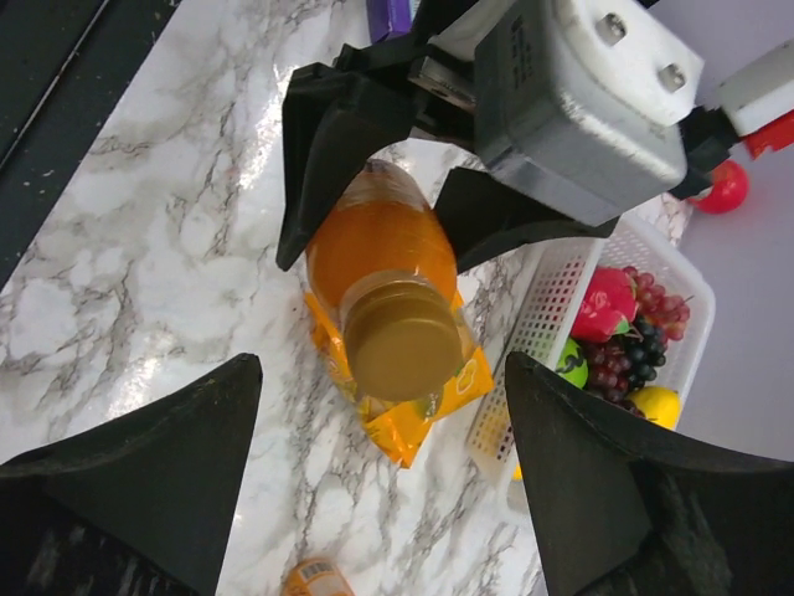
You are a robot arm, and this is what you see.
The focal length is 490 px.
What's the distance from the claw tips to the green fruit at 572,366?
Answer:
422 mm
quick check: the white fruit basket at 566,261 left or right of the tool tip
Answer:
right
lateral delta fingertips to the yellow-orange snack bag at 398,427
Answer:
6 mm right
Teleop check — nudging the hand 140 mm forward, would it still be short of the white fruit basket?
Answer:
yes
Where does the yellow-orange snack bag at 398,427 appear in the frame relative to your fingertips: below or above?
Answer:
below
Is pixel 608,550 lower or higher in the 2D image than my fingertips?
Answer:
lower
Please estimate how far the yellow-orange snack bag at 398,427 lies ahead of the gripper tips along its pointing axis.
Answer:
120 mm
